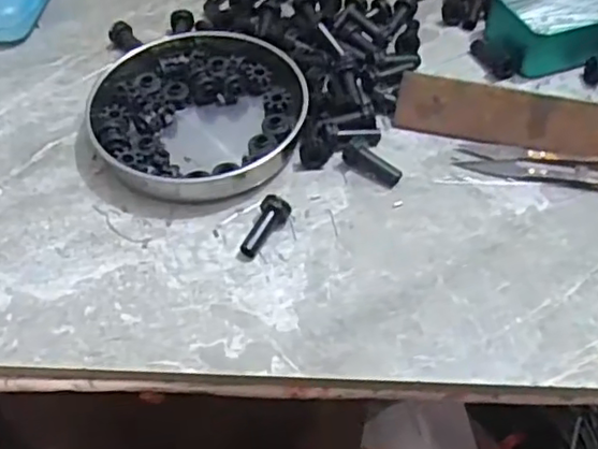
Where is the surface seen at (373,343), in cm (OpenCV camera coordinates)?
(3.9, 6.2, 35.6)

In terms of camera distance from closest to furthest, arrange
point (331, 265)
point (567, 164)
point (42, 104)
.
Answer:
point (331, 265) < point (567, 164) < point (42, 104)

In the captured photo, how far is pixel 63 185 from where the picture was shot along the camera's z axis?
428 mm

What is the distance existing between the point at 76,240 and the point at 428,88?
247mm

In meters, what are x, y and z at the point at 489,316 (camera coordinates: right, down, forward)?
(0.100, 0.049, 0.364)

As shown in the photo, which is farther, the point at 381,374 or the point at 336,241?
the point at 336,241

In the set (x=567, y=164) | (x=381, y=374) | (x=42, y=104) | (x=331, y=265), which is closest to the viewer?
(x=381, y=374)

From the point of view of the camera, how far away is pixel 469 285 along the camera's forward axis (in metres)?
0.38

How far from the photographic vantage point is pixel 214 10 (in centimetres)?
54.4

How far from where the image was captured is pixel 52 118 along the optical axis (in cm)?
46.7

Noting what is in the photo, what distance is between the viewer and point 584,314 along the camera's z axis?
14.50 inches

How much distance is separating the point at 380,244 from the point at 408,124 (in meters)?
0.11

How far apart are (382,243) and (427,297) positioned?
0.140 feet

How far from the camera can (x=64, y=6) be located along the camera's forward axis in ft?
1.84

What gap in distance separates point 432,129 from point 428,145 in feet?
0.05

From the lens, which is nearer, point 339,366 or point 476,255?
point 339,366

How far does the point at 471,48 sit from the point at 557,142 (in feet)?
0.36

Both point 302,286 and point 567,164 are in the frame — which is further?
point 567,164

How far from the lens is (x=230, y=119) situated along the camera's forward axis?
0.48 metres

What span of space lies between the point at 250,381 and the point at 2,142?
0.25m

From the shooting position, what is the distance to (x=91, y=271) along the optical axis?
0.38 m

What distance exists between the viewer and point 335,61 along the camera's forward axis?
48.6 cm

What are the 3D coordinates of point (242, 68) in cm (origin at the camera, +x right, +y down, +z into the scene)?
(-4.0, -11.0, 47.7)
